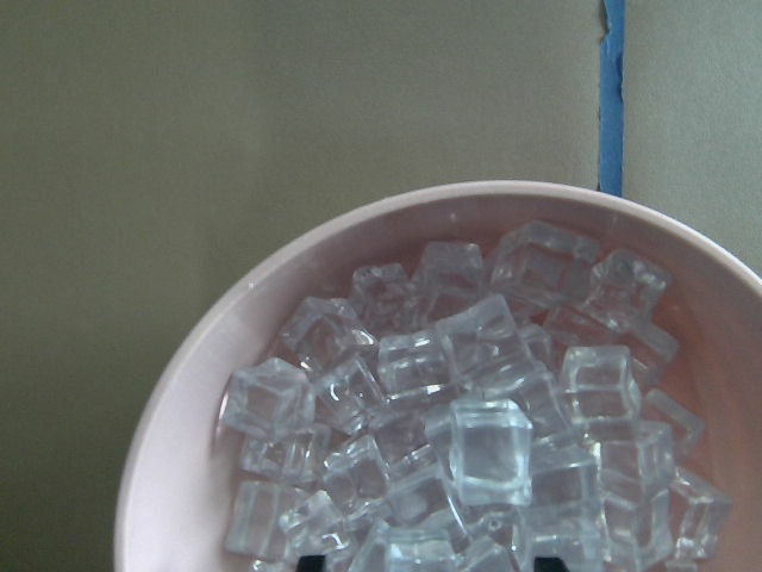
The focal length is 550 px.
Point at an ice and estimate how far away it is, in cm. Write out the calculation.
Pixel: (491, 429)
Edges: (489, 503), (491, 401)
Size in the image = √((491 − 489)² + (503 − 401)²) = 102 px
Physical size ≈ 2.9 cm
Depth = focal length × physical size / size in the image = 550 × 2.9 / 102 = 15.6 cm
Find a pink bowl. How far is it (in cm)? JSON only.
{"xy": [175, 495], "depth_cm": 16.8}
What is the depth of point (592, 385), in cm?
17.9
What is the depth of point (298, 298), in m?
0.184
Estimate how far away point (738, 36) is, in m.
0.233
